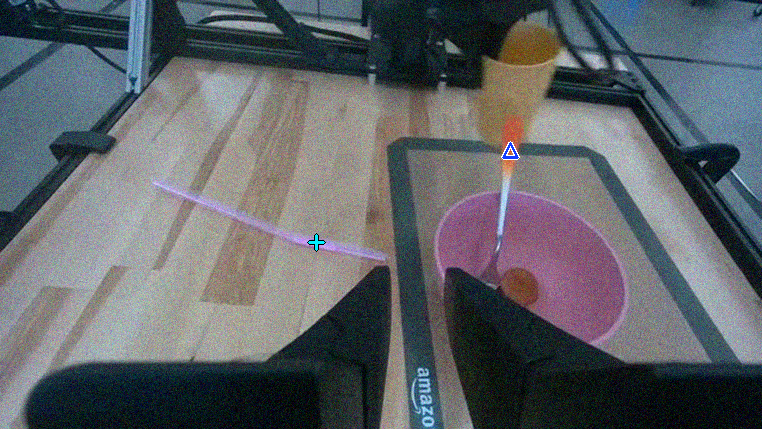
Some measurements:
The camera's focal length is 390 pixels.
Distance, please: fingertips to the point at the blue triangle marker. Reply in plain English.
Estimated at 0.270 m.
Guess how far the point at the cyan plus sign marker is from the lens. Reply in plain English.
Approximately 0.379 m.
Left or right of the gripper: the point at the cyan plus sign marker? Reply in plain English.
I'd say left.
